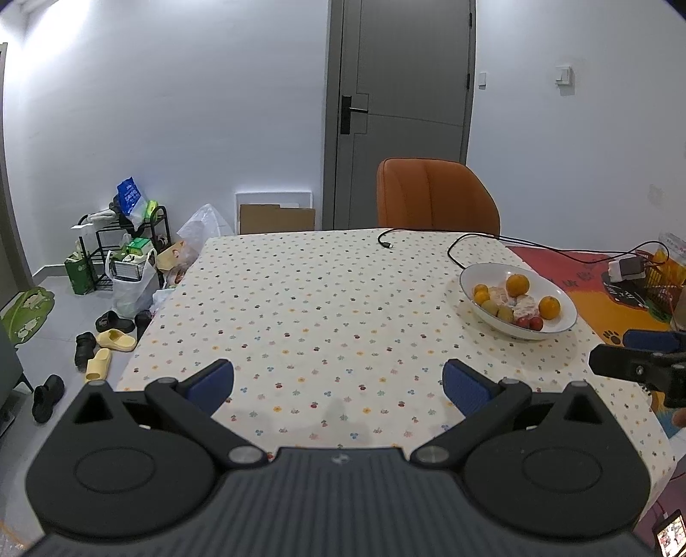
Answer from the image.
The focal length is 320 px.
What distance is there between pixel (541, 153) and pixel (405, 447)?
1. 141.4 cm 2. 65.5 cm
1
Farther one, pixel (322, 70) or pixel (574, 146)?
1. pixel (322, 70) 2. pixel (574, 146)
1
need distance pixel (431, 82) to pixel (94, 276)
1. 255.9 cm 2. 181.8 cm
1
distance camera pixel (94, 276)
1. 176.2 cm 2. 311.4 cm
1
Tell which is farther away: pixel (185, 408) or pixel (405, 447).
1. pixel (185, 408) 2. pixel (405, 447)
2
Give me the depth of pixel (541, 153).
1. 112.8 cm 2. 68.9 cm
1
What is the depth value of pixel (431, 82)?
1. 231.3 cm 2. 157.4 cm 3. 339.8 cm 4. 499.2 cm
2
